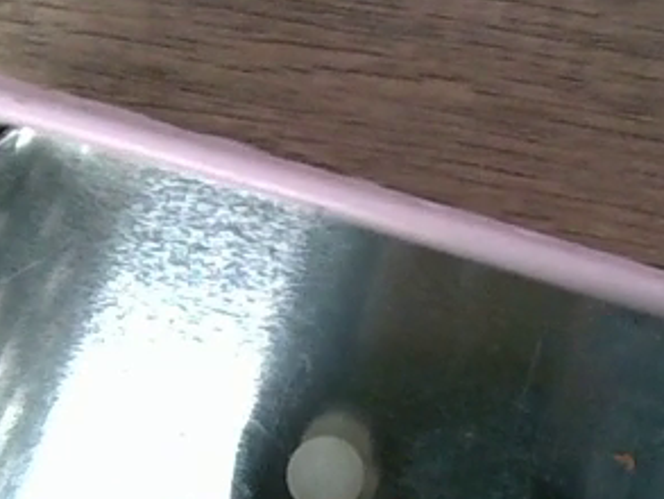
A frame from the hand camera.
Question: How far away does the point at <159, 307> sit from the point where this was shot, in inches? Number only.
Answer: 4.0

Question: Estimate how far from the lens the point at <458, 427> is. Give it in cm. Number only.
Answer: 9.9

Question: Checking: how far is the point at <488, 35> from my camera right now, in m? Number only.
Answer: 0.100

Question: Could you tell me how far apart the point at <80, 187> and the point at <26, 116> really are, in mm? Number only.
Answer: 48

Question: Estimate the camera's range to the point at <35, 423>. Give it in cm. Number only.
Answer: 10.6

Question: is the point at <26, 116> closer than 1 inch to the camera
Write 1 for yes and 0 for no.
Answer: 0

